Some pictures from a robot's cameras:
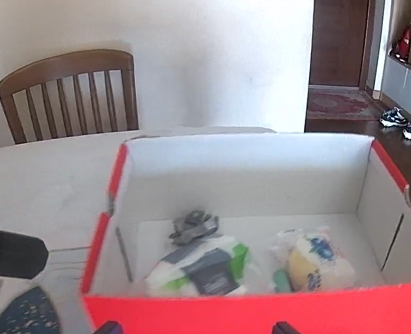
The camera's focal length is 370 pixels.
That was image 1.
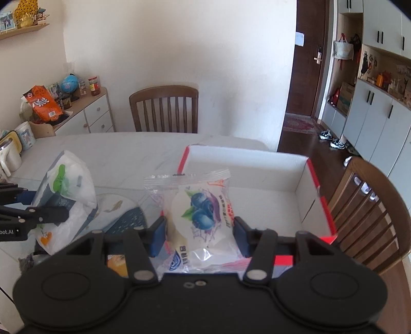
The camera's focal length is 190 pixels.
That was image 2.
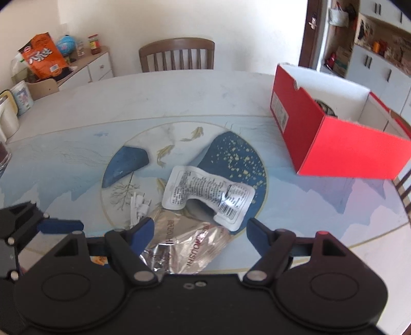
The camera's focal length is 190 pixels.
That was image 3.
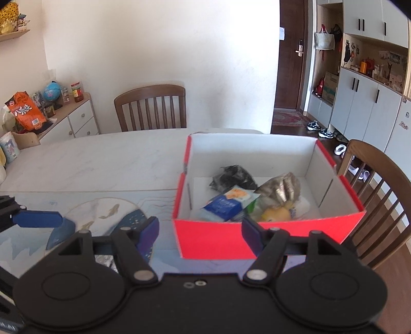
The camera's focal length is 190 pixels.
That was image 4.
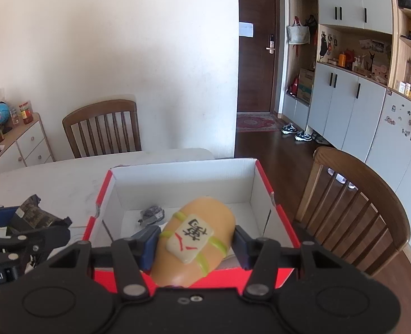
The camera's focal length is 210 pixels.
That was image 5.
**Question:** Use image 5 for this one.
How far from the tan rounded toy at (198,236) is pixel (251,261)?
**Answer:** about 1.3 inches

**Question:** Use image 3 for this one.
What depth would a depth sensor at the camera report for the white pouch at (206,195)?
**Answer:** about 8.8 inches

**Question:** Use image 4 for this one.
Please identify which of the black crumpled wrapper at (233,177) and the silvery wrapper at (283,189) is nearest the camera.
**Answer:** the silvery wrapper

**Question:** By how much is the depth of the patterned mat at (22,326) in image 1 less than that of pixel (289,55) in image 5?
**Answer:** 81.9 inches

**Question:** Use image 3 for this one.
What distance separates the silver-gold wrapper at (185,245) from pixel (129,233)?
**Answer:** about 2.9 inches

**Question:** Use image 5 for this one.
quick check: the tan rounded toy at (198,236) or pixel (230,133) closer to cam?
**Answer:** the tan rounded toy at (198,236)

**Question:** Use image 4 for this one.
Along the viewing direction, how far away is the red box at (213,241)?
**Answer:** about 9.4 inches

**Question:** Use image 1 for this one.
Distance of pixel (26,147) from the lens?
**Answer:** about 24.8 inches

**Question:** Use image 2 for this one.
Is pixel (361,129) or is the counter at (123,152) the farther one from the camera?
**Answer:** pixel (361,129)

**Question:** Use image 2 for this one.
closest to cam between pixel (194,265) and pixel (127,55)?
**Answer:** pixel (194,265)

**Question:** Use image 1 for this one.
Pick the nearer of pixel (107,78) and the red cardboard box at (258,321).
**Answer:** the red cardboard box at (258,321)

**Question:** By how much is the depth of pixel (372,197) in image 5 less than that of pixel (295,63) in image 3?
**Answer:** 22.5 inches

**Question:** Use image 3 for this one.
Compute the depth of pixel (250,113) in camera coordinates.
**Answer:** about 14.7 inches

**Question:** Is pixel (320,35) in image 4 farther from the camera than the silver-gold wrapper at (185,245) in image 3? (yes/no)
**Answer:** yes

